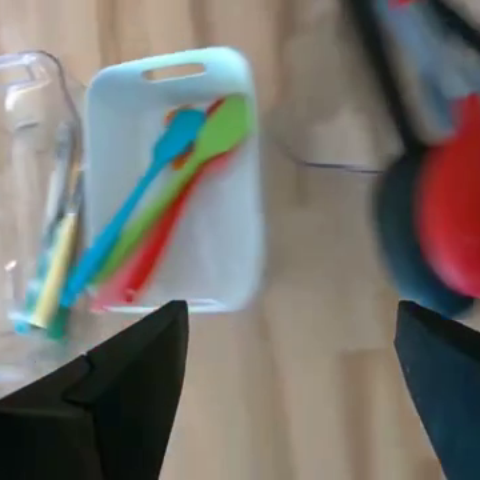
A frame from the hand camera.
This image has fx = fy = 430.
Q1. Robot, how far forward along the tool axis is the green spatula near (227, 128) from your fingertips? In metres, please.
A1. The green spatula near (227, 128) is 0.283 m ahead.

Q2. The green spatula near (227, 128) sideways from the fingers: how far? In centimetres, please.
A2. Looks like 3.3 cm left.

